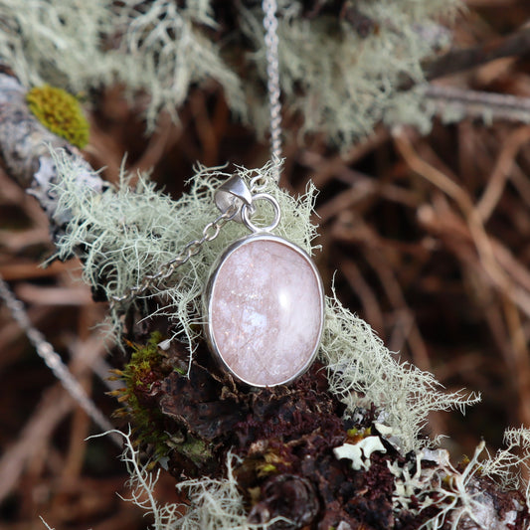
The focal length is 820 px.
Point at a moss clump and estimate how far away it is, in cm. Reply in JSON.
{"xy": [138, 388], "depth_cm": 9.3}
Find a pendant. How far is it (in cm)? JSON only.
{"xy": [264, 304], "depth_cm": 9.6}
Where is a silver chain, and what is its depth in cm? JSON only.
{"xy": [177, 260], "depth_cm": 9.9}
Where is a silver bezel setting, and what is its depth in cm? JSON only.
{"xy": [209, 303], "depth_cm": 9.4}
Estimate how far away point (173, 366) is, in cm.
9.4
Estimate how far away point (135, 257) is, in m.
0.105
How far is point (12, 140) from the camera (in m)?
0.119
